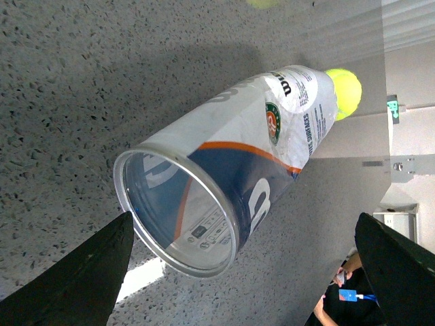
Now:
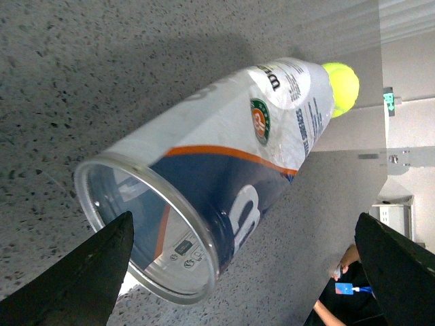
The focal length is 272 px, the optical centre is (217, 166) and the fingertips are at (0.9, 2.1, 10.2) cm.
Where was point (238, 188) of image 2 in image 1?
[256, 179]
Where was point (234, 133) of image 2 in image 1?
[252, 132]
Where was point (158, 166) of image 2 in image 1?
[194, 156]
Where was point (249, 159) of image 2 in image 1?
[263, 155]
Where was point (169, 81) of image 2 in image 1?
[188, 83]
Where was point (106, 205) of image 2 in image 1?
[135, 190]
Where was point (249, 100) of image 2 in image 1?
[265, 104]
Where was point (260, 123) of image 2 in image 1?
[272, 124]
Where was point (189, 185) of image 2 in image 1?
[219, 174]
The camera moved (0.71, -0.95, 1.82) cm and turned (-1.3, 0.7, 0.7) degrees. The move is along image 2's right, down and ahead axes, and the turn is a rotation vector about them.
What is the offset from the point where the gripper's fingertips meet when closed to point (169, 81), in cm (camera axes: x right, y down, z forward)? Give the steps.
Same point in image 1: (188, 83)
Lens distortion: small
Without the rotation = (188, 83) rotated by (1.3, -0.7, -0.7) degrees = (183, 76)
Shift in x = 183 - 169 = 14 px
Pixels from centre = 183 - 217 = -34 px
Depth = (focal length × move right - pixels from centre × move ahead) / shift = (272 × 0.71 - (-34) × 1.82) / 14 = (193.12 - (-61.88)) / 14 = 255 / 14 = 18.2 cm
Right of the camera = (x - centre x) × depth / focal length = (169 - 217) × 18.2 / 272 = -3.2 cm
Down from the camera = (y - centre y) × depth / focal length = (81 - 166) × 18.2 / 272 = -5.7 cm
From the fingertips = (right, down, depth) - fingertips = (-3.2, -5.7, 18.2) - (0.9, 2.1, 10.2) = (-4.1, -7.8, 8.0) cm
Between the fingers? no
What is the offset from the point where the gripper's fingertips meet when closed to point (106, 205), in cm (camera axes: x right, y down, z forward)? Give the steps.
Same point in image 1: (135, 190)
Lens distortion: small
Without the rotation = (135, 190) rotated by (1.3, -0.7, -0.7) degrees = (132, 185)
Shift in x = 132 - 106 = 26 px
Pixels from centre = 132 - 217 = -85 px
Depth = (focal length × move right - pixels from centre × move ahead) / shift = (272 × 0.71 - (-85) × 1.82) / 26 = (193.12 - (-154.7)) / 26 = 347.82 / 26 = 13.4 cm
Right of the camera = (x - centre x) × depth / focal length = (106 - 217) × 13.4 / 272 = -5.5 cm
Down from the camera = (y - centre y) × depth / focal length = (205 - 166) × 13.4 / 272 = 1.9 cm
From the fingertips = (right, down, depth) - fingertips = (-5.5, 1.9, 13.4) - (0.9, 2.1, 10.2) = (-6.4, -0.2, 3.2) cm
Between the fingers? no
